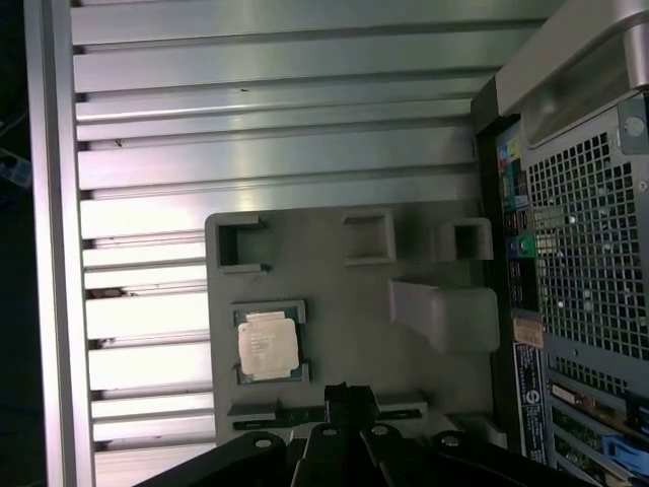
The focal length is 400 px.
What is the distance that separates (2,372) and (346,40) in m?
1.307

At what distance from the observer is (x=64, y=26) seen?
1.060 feet

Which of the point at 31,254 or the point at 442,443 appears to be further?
the point at 31,254

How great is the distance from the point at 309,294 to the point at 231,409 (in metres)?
0.104

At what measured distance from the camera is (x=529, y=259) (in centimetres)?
27.5

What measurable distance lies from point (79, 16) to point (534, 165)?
0.370 m

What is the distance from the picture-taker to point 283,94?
12.87 inches

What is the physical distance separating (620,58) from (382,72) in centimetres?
18.3

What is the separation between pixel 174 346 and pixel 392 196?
0.691 feet

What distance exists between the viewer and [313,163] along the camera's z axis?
324 millimetres

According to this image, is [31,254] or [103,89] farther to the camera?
[31,254]

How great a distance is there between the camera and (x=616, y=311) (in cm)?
20.2

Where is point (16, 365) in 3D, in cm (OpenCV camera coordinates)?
(-85.9, 32.7, 110.7)

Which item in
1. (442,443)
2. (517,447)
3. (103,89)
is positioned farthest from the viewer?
(103,89)

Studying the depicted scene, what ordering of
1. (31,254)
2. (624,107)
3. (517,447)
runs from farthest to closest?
(31,254)
(517,447)
(624,107)

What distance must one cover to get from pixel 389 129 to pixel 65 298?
0.964 ft

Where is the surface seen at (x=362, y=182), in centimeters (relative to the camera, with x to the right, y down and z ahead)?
(3.1, -5.3, 32.4)

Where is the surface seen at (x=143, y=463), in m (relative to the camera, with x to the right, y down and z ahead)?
(-0.142, 0.169, 0.312)

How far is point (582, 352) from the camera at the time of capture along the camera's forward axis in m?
0.226

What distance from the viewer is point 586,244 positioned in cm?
21.6

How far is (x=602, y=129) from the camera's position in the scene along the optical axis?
0.197m

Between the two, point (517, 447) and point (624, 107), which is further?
point (517, 447)

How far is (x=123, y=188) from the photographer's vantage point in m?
0.321
